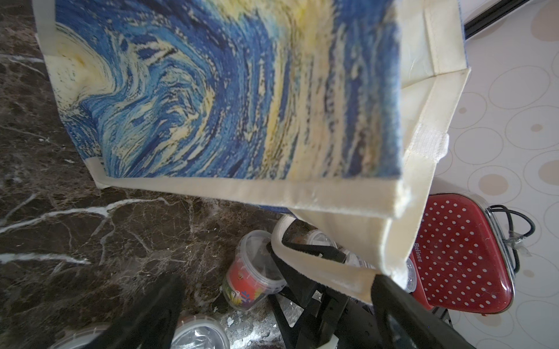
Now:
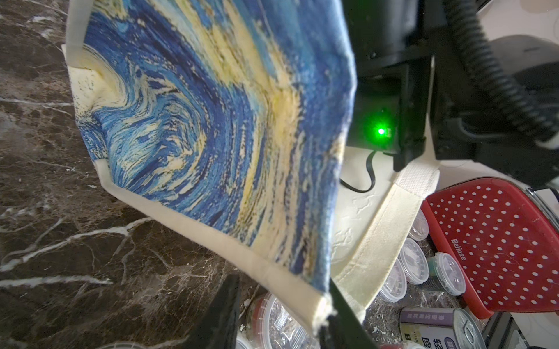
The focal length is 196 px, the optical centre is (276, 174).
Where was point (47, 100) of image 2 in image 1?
[13, 52]
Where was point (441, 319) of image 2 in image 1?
hidden
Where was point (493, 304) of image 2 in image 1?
[435, 300]
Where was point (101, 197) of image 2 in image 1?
[79, 174]
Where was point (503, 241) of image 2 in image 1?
[456, 251]
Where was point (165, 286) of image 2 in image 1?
[144, 268]
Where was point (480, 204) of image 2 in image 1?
[445, 217]
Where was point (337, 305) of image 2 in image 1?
on the gripper
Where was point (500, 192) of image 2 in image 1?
[464, 209]
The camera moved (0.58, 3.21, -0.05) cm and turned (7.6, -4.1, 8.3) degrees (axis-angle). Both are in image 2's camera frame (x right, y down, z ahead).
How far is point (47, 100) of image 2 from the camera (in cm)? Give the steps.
Match in image 1: (13, 52)
Lens distortion: small, but non-square pixels can throw off triangulation
Depth by eye ≈ 22.7 cm
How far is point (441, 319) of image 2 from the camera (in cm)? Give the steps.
Match in image 1: hidden, so can't triangulate
Depth by eye ≈ 29.4 cm
